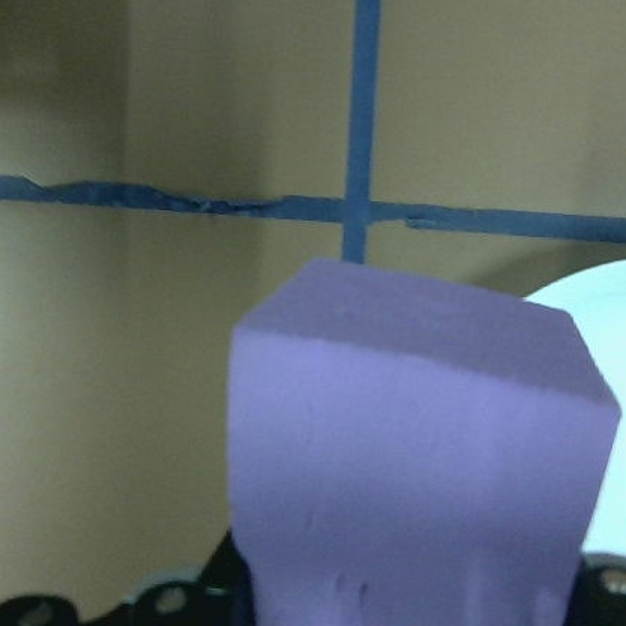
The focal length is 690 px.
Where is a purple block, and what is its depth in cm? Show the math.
Pixel: (422, 424)
Opposite edges: (228, 442), (611, 442)
Span in the image = 611 - 228 = 383 px
Physical span ≈ 5.9 cm
Distance = focal length · physical span / span in the image = 690 · 5.9 / 383 = 10.6 cm
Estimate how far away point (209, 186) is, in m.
0.29
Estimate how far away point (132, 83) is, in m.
0.28
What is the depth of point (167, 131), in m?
0.28
